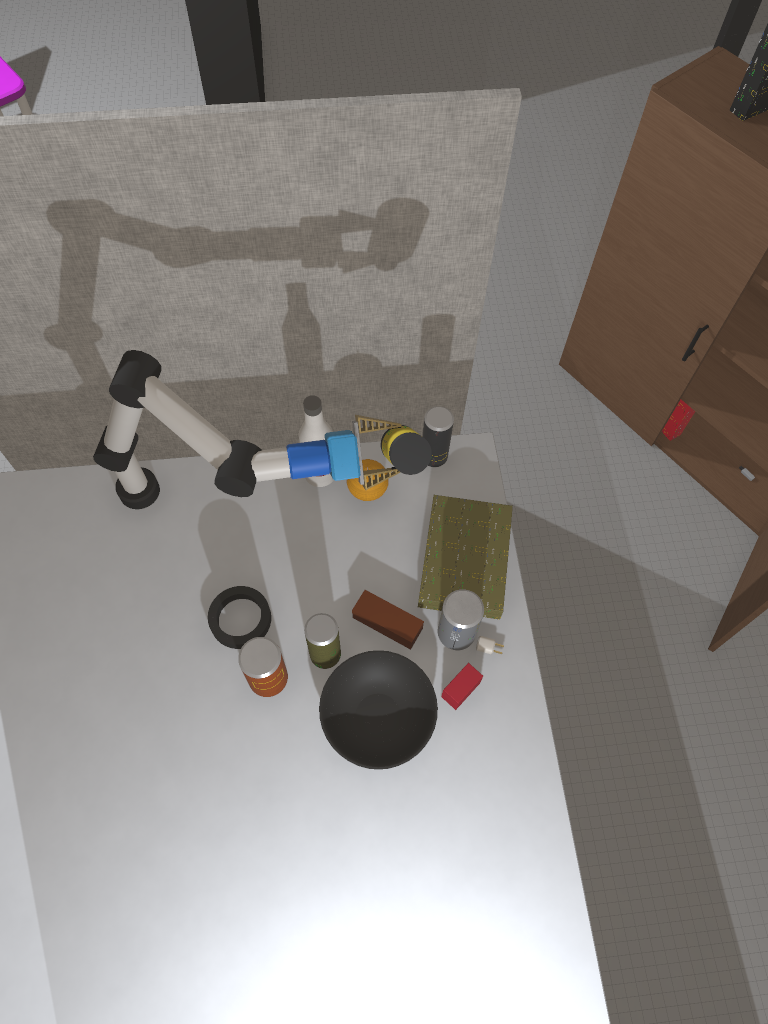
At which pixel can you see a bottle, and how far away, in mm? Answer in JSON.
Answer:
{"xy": [406, 450], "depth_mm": 1121}

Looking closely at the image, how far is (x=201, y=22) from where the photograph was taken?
2.314 m

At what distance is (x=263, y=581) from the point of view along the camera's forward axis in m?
1.417

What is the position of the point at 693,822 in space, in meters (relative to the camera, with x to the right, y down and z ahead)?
(0.709, 0.712, 1.832)

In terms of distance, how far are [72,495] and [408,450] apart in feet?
2.361

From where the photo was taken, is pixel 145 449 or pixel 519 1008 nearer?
pixel 519 1008

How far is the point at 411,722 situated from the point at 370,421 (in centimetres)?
49.8

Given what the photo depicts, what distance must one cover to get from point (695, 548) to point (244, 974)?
1.552 metres

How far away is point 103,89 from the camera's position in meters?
2.982

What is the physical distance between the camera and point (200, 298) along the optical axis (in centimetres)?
150.2

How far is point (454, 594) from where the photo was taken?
1281 millimetres

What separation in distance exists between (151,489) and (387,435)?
0.522 meters

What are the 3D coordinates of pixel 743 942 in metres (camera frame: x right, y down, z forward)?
(0.774, 0.927, 1.721)

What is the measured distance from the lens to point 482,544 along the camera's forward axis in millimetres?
1412

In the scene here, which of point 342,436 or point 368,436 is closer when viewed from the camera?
point 342,436

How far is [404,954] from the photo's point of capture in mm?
1155

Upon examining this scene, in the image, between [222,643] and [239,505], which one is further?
[239,505]

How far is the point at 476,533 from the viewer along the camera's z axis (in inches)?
55.97
